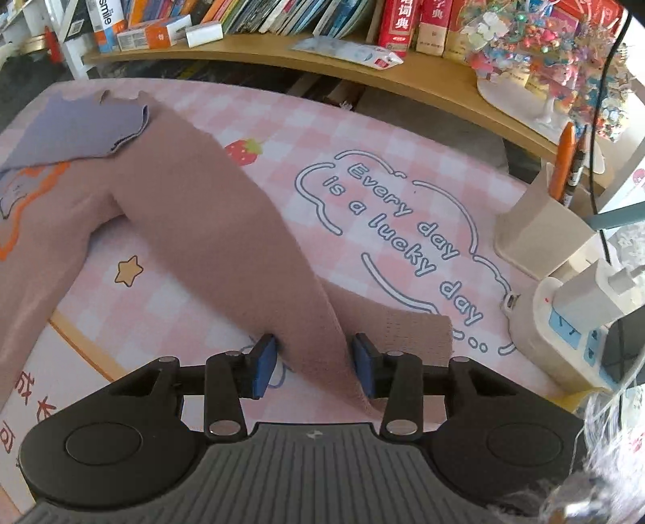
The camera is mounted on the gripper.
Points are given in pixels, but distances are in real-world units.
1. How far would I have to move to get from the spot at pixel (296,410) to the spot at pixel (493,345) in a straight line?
0.132 m.
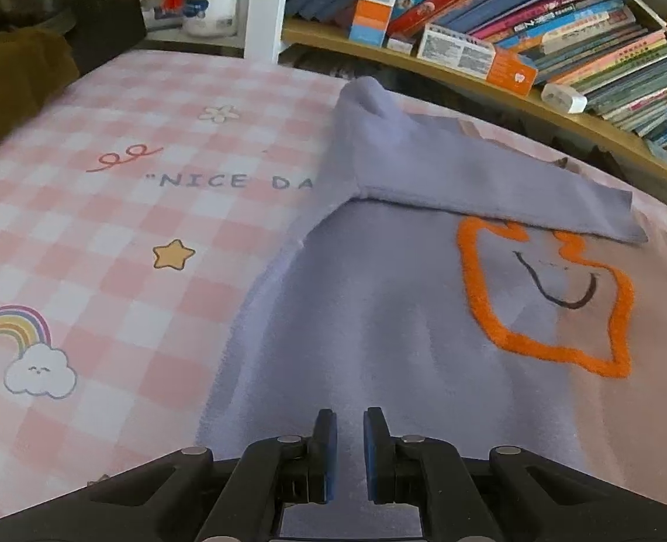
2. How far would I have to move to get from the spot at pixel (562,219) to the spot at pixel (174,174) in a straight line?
0.310 m.
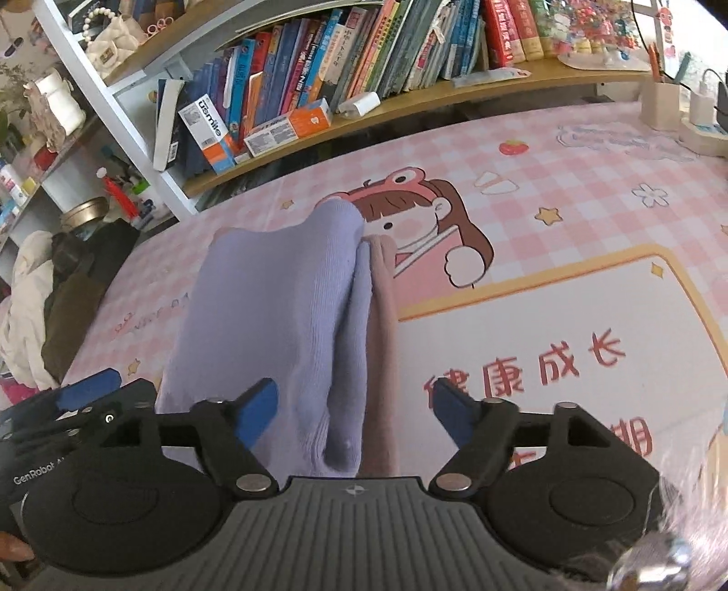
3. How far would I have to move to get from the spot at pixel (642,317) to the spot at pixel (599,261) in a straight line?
0.058 m.
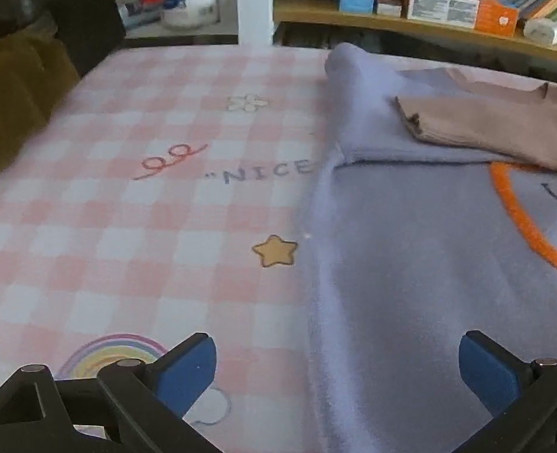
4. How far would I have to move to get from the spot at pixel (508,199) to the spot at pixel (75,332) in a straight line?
0.277 m.
